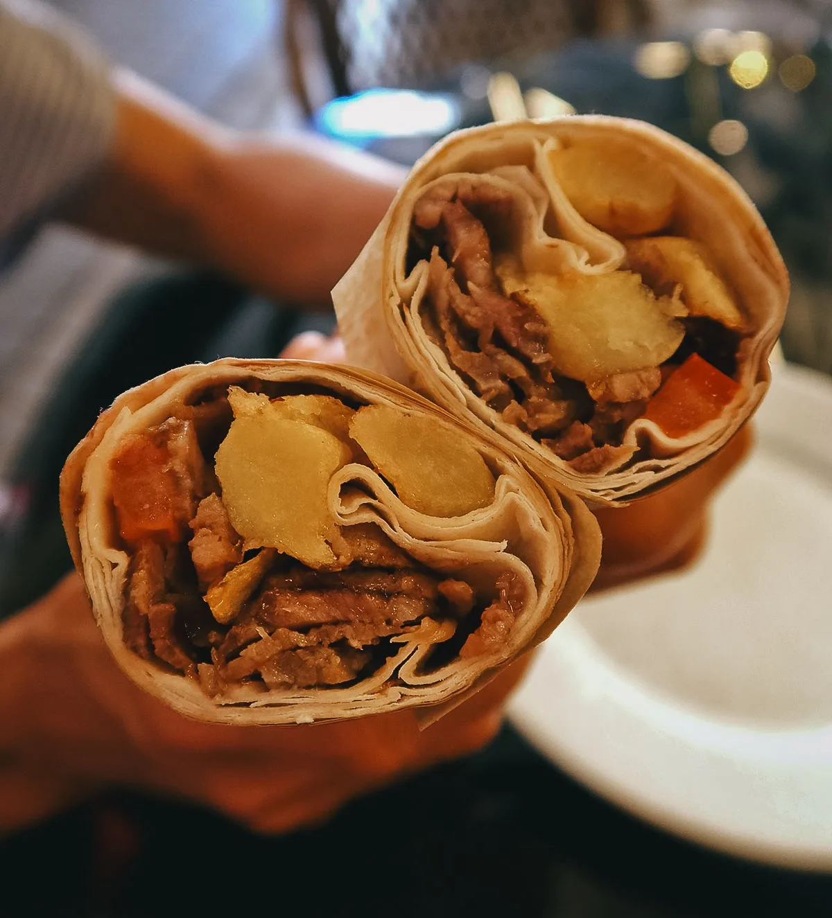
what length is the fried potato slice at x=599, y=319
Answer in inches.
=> around 1.1in
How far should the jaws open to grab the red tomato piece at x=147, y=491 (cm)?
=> around 1.0cm
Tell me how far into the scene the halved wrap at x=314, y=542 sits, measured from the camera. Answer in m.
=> around 0.151m
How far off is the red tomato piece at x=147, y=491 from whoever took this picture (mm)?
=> around 149mm
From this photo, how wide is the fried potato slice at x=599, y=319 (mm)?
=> around 17mm
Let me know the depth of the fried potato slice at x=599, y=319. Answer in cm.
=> around 15.6cm
